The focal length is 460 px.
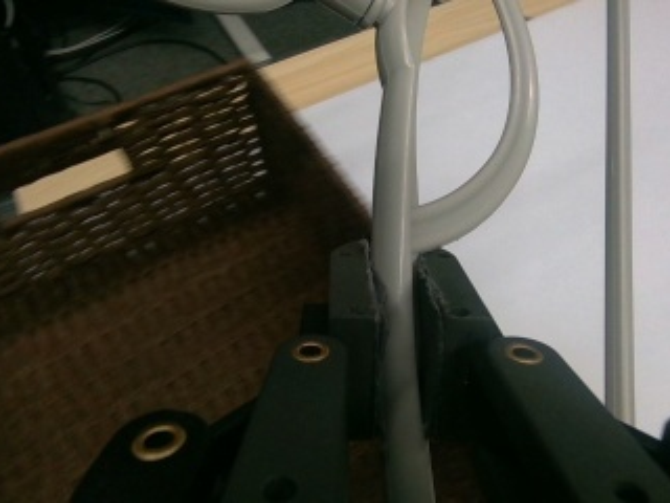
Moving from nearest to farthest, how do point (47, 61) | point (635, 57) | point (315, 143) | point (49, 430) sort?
point (315, 143) → point (49, 430) → point (635, 57) → point (47, 61)

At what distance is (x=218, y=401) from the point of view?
29.4 centimetres

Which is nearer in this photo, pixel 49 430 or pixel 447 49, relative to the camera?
pixel 49 430

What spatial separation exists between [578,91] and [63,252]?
47.0 centimetres

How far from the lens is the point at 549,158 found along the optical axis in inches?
15.57

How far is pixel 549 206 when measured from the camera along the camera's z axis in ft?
1.22

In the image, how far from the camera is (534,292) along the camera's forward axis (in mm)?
334

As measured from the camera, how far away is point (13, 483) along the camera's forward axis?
273mm

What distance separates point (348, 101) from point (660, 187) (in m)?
0.29

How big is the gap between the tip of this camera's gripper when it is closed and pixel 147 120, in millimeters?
224

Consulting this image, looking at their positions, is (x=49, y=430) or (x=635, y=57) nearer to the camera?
(x=49, y=430)

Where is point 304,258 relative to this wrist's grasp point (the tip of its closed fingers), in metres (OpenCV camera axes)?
(-0.036, -0.002, 0.229)

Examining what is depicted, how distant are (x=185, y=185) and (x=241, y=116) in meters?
0.07

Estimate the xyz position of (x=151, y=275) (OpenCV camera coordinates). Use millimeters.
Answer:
(-134, 18, 338)

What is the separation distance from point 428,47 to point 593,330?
1.124ft

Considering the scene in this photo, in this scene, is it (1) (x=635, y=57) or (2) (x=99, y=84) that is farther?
(2) (x=99, y=84)

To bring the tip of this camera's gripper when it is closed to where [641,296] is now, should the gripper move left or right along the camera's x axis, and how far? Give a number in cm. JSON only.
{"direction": "right", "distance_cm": 21.6}

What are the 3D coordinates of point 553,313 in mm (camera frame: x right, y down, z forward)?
(160, 45, 325)

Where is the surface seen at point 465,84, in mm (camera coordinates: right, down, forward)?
(130, -164, 444)

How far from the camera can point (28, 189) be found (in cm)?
37.6

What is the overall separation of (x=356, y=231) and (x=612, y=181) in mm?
265

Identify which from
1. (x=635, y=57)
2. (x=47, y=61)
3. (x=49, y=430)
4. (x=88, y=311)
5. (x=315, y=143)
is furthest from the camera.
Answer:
(x=47, y=61)

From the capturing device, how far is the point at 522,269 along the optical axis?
1.127 ft

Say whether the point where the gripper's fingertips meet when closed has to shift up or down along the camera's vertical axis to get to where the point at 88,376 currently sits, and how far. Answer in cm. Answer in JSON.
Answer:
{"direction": "down", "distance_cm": 7.5}

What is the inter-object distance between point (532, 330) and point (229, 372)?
0.699ft

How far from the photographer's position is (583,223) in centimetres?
36.2

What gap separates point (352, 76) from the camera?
1.568 feet
